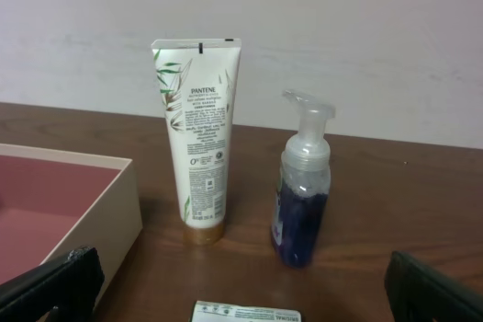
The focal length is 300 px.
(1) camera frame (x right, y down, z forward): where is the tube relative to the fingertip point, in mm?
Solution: (-32, -116, 143)
